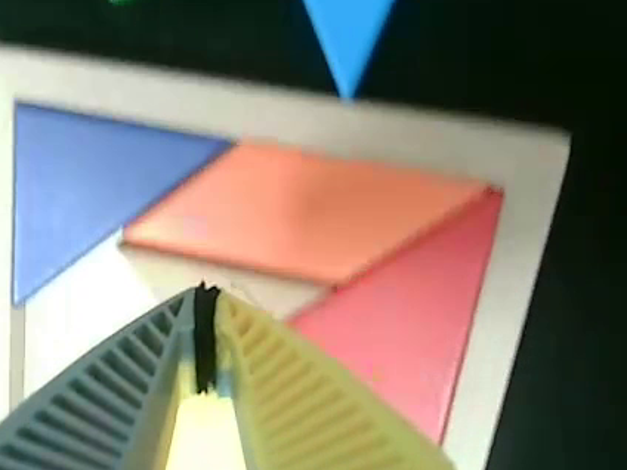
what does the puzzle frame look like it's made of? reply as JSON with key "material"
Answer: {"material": "probably wood"}
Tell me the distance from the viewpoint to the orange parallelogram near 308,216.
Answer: Approximately 13.8 centimeters.
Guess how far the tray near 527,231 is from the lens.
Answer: It's 13.5 centimeters away.
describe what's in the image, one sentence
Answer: A gripper with ribbed fingers is over a pale-framed shape puzzle holding flat coloured pieces, with another piece lying outside the frame on a black surface.
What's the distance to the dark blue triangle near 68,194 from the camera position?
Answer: Depth: 14.1 centimeters.
